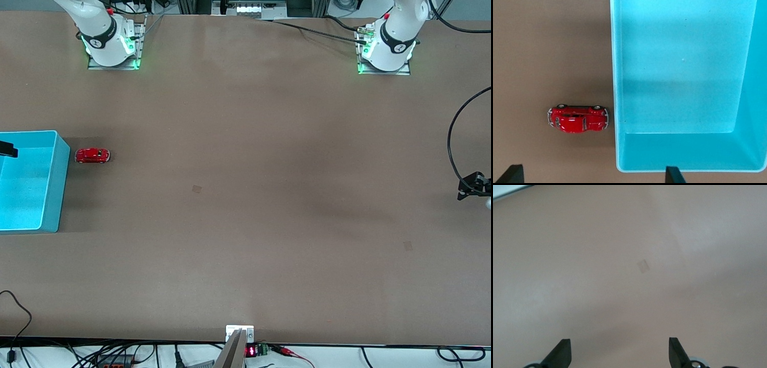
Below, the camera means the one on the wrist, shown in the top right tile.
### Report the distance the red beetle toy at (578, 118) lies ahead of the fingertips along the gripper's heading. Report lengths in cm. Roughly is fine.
27 cm

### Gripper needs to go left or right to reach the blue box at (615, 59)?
Right

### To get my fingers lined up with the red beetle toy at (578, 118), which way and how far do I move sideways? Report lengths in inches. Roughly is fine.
2 in to the left

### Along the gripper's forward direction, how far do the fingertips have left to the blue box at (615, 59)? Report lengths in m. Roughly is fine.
0.19 m

